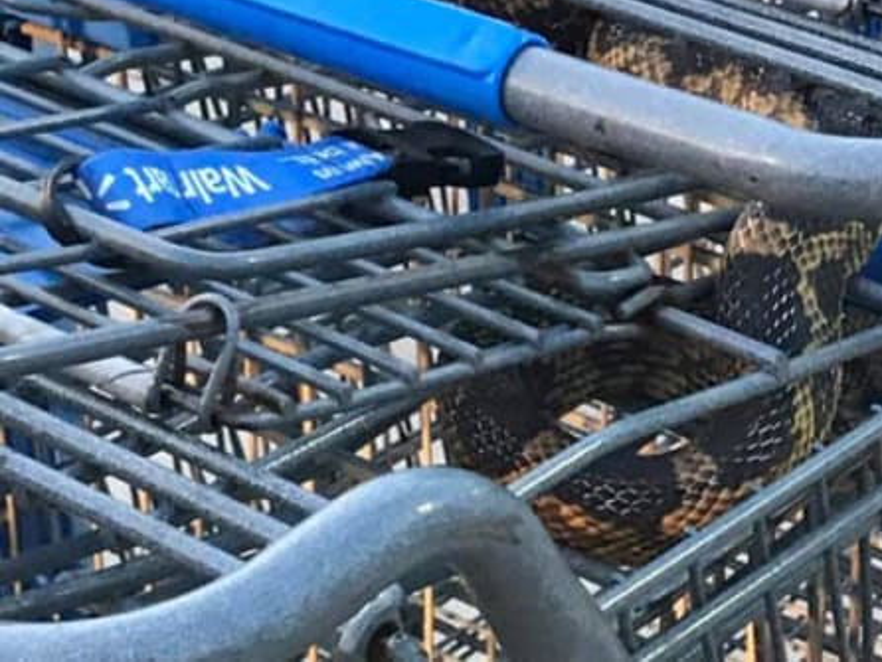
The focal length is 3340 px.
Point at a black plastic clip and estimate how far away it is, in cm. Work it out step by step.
Position in the image: (432, 157)
Edge pixels: (333, 133), (503, 168)
Span in pixels = sqrt((503 - 333)^2 + (168 - 133)^2) = 174 px
Actual span ≈ 6.5 cm
Depth = focal length * actual span / span in pixels = 3340 * 6.5 / 174 = 124.8 cm
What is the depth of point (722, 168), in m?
1.089
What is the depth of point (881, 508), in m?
1.202
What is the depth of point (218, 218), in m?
1.190
